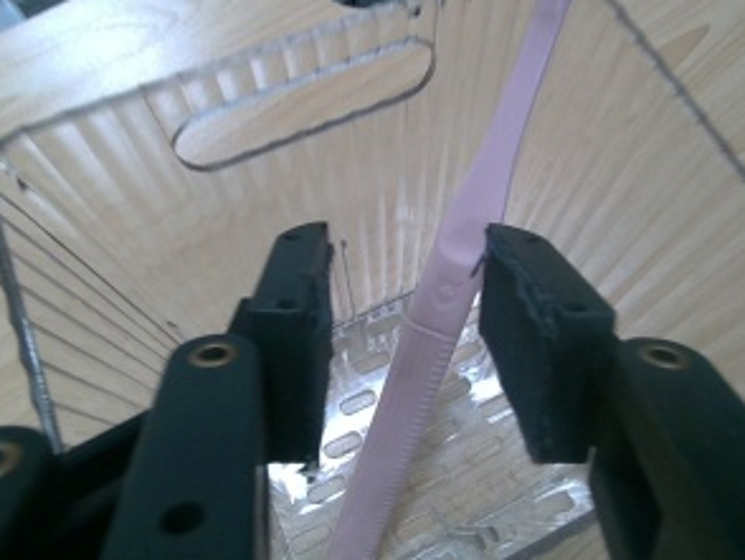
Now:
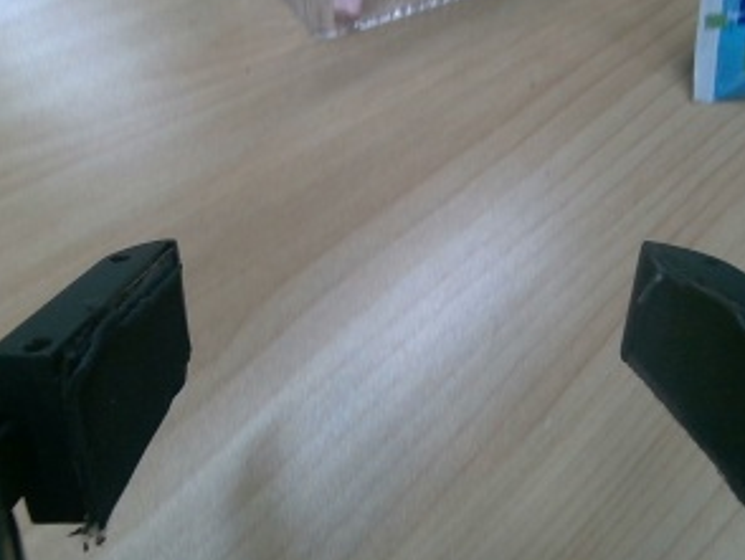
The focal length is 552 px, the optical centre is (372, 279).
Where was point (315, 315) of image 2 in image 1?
out of view
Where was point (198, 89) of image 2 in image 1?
out of view
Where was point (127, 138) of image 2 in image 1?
out of view
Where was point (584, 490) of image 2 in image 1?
out of view
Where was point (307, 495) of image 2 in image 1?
out of view
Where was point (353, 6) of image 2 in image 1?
out of view
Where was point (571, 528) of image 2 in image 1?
out of view
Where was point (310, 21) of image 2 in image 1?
out of view
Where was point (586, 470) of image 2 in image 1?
out of view
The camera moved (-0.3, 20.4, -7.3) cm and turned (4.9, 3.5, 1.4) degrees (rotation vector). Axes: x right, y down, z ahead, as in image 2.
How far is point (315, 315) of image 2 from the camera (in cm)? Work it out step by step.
In image 1: out of view, so can't triangulate
Depth ≈ 15.7 cm
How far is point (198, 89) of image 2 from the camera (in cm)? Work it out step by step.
In image 1: out of view, so can't triangulate
Depth ≈ 20.2 cm
